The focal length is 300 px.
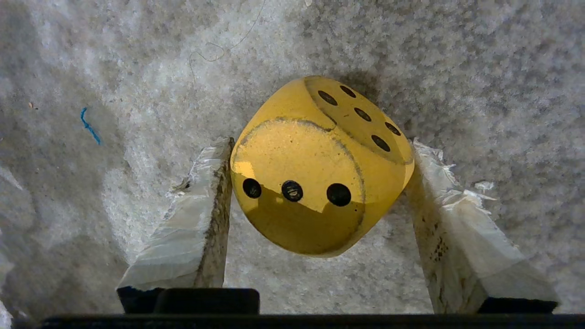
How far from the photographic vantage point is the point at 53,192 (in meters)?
0.250

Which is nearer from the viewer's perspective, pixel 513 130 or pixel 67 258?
pixel 513 130

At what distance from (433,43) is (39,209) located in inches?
13.51

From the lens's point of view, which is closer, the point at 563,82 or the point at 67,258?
the point at 563,82

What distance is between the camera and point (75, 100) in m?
0.197

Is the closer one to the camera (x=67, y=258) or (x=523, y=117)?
(x=523, y=117)

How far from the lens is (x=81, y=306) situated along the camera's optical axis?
302 millimetres

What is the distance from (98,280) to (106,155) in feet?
0.454

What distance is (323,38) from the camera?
0.117m

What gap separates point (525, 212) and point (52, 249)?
1.233ft

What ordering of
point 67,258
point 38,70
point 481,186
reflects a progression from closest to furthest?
point 481,186 → point 38,70 → point 67,258

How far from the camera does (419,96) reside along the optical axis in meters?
0.109

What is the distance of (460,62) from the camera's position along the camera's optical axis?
0.329 ft

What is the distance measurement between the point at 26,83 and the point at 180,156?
0.149 m

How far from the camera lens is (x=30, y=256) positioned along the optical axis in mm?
316

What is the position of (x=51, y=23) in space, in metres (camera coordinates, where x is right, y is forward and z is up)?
(-0.152, 0.182, 0.090)

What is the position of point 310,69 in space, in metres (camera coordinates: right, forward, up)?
(0.007, 0.123, 0.041)

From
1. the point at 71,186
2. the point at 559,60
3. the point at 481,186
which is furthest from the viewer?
the point at 71,186

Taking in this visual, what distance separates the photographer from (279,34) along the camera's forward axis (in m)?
0.124

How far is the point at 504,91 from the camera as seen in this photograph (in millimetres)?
98

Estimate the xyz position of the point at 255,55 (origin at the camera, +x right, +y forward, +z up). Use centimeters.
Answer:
(-1.7, 13.2, 5.0)

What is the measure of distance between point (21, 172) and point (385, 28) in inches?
12.83

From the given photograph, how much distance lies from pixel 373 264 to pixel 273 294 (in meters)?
0.068
